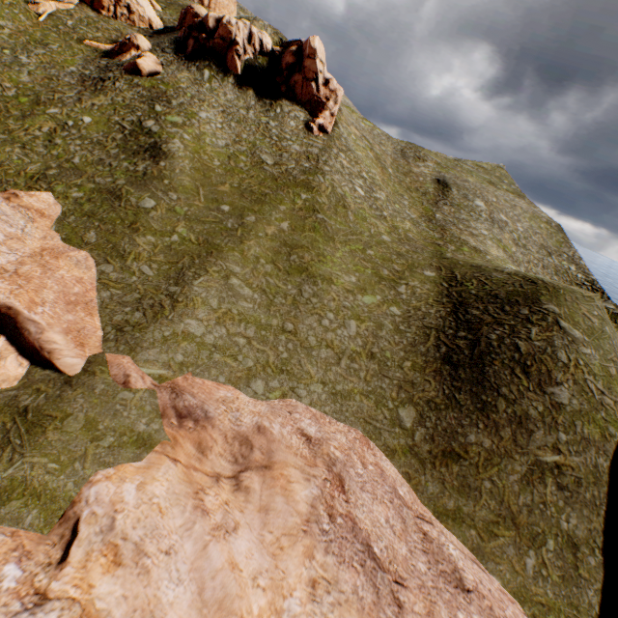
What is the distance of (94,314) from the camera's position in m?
19.4

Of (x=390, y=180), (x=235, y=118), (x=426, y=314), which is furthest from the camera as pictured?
(x=390, y=180)

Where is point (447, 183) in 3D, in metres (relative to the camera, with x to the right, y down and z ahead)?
(23.68, -21.37, 52.81)

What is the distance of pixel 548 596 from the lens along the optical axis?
16781 mm

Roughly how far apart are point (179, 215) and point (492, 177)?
7461 cm

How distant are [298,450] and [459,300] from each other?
1914 cm

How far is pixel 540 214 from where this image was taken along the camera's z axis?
58.9 meters

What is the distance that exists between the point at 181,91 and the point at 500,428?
155ft

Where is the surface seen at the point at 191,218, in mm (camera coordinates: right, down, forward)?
(-10400, -8003, 27391)

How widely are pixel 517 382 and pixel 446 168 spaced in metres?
50.4

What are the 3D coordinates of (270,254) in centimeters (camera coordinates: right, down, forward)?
(-330, -472, 2672)

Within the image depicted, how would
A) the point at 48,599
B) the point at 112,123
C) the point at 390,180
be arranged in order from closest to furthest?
the point at 48,599
the point at 112,123
the point at 390,180

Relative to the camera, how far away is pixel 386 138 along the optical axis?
62.0 meters

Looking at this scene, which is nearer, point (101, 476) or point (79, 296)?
point (101, 476)

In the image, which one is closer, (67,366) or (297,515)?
(297,515)

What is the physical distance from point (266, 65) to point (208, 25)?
8.27 m

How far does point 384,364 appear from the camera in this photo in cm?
2309

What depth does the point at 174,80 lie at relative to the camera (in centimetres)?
3794

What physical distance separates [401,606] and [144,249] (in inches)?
1034

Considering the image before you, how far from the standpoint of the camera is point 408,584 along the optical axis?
45.6ft

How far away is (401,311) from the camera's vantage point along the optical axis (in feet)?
87.9

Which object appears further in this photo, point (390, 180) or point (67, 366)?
point (390, 180)

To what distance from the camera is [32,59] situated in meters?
36.3
